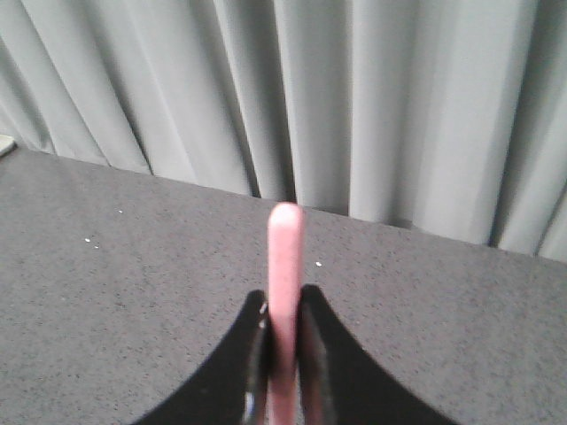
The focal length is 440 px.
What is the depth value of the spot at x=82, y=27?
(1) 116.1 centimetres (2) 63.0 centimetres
2
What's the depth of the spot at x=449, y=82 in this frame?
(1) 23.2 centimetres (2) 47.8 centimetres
2
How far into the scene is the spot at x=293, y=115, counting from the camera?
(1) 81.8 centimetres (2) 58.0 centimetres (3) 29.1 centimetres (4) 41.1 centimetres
2
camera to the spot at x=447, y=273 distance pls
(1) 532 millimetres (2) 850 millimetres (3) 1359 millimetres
1
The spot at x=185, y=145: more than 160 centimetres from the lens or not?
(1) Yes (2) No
2
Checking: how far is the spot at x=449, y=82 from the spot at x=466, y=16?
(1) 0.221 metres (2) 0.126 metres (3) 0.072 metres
3
